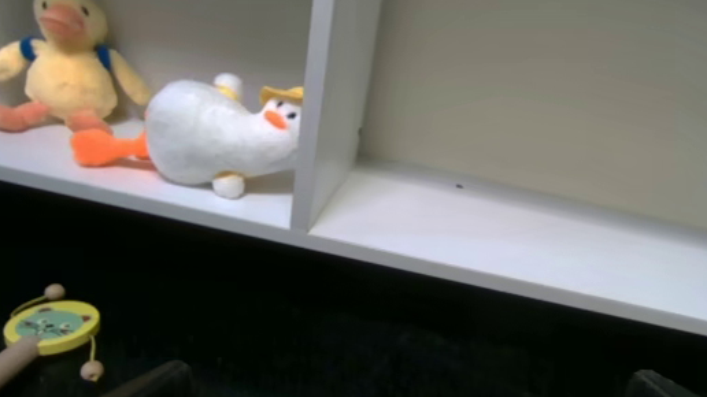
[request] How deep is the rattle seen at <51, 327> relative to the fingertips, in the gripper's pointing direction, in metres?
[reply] About 0.144 metres
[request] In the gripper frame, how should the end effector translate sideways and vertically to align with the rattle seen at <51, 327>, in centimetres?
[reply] 23.1 centimetres to the left, then 11.2 centimetres down
